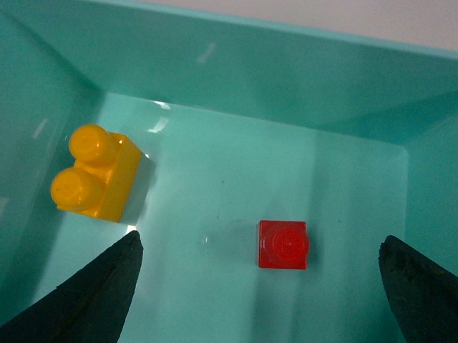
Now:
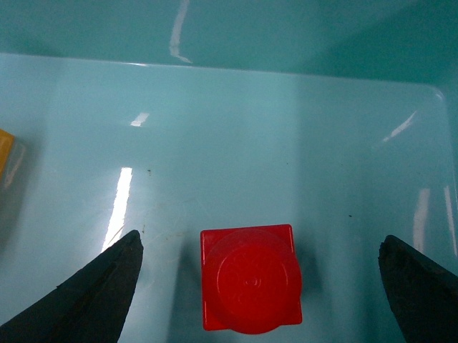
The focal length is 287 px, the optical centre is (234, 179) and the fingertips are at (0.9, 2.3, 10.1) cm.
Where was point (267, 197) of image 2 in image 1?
[291, 205]
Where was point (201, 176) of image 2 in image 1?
[253, 188]
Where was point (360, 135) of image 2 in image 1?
[351, 172]
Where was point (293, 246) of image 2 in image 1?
[306, 233]
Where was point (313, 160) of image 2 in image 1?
[321, 185]
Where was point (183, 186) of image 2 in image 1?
[242, 193]
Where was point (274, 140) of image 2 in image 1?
[298, 170]
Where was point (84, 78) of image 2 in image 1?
[184, 120]
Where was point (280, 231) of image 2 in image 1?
[300, 225]
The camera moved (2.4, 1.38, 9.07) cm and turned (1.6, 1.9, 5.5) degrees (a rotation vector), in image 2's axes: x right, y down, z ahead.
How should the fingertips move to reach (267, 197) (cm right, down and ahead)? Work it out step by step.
Same point in image 1: (291, 205)
Lens distortion: small
With the camera's turn undone = (291, 205) rotated by (-1.6, -1.9, -5.5) degrees = (284, 208)
Shift in x = 284 - 267 = 17 px
Pixels from centre = 284 - 234 = 50 px
Depth = (focal length * move right - pixels from centre * move ahead) / shift = (287 * 2.4 - 50 * 9.07) / 17 = (688.8 - 453.5) / 17 = 235.3 / 17 = 13.8 cm
Right of the camera = (x - centre x) * depth / focal length = (267 - 234) * 13.8 / 287 = 1.6 cm
Down from the camera = (y - centre y) * depth / focal length = (197 - 179) * 13.8 / 287 = 0.9 cm
Offset = (right, down, depth) - fingertips = (1.6, 0.9, 13.8) - (0.9, 2.3, 10.1) = (0.7, -1.4, 3.7) cm
If I closed now, would that point be between the fingertips? no
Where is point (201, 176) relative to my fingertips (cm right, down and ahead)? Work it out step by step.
Same point in image 1: (253, 188)
Lens distortion: small
With the camera's turn undone = (253, 188) rotated by (-1.6, -1.9, -5.5) degrees = (245, 195)
Shift in x = 245 - 201 = 44 px
Pixels from centre = 245 - 234 = 11 px
Depth = (focal length * move right - pixels from centre * move ahead) / shift = (287 * 2.4 - 11 * 9.07) / 44 = (688.8 - 99.77) / 44 = 589.03 / 44 = 13.4 cm
Right of the camera = (x - centre x) * depth / focal length = (201 - 234) * 13.4 / 287 = -1.5 cm
Down from the camera = (y - centre y) * depth / focal length = (176 - 179) * 13.4 / 287 = -0.1 cm
Offset = (right, down, depth) - fingertips = (-1.5, -0.1, 13.4) - (0.9, 2.3, 10.1) = (-2.4, -2.4, 3.3) cm
If I closed now, would that point be between the fingertips? no
